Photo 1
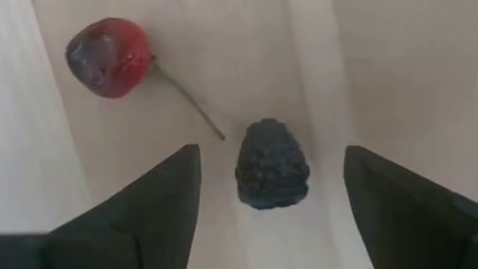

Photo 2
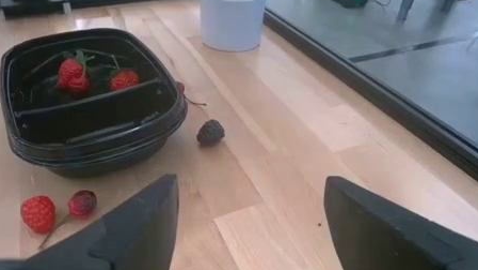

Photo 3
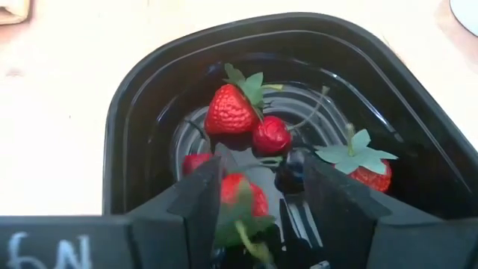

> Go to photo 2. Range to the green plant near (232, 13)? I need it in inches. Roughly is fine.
~19 inches.
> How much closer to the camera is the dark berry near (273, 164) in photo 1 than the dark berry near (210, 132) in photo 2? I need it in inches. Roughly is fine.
9 inches.
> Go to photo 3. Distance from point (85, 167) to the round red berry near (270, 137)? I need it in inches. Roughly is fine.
~5 inches.
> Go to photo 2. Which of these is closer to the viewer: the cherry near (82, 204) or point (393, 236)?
Point (393, 236).
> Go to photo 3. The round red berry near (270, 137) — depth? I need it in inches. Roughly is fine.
~6 inches.
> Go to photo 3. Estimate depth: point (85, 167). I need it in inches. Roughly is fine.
~6 inches.
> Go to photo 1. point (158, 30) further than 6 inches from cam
No.
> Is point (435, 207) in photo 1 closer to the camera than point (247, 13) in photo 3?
Yes.
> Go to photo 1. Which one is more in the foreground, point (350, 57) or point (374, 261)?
Point (374, 261).
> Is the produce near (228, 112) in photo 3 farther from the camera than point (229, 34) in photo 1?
Yes.
